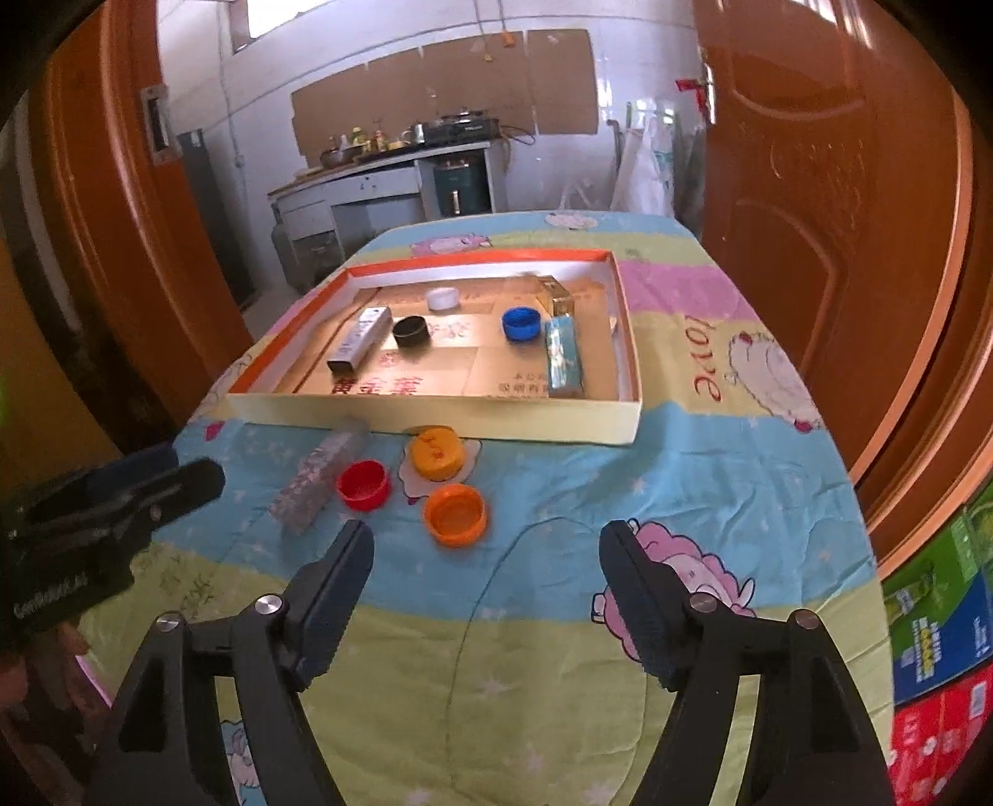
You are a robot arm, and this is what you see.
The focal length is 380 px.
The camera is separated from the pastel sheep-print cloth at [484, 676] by 132 mm.
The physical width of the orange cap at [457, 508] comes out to 31 mm.
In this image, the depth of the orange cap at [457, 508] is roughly 187 mm.
